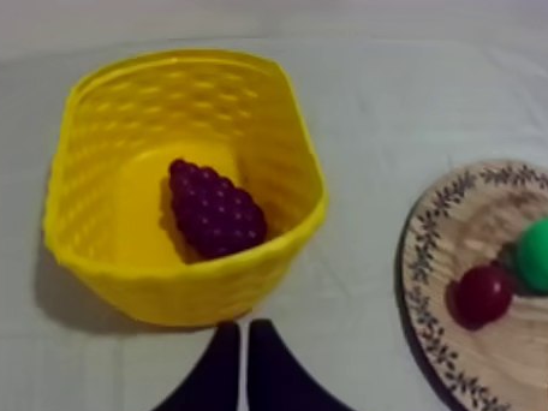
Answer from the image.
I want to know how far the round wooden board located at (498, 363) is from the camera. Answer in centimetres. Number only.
33.6
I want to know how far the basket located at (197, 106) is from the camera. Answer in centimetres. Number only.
45.2
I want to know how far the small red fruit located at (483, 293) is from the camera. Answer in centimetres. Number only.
33.5
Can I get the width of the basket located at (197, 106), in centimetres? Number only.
19.3
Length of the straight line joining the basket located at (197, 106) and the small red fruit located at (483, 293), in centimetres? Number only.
31.7
